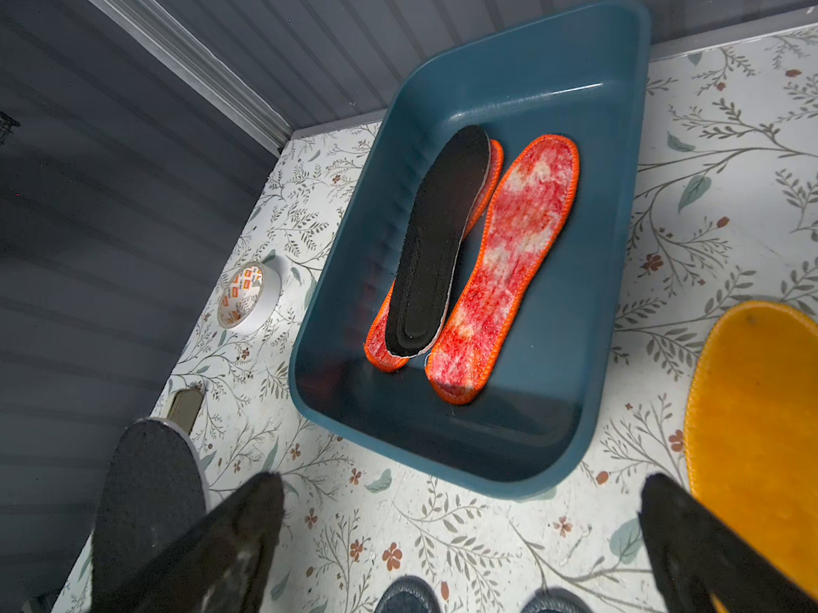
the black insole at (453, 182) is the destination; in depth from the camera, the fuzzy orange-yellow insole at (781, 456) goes farther
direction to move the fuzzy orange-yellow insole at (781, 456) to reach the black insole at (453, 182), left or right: left
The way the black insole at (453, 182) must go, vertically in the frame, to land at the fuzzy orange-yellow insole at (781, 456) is down.
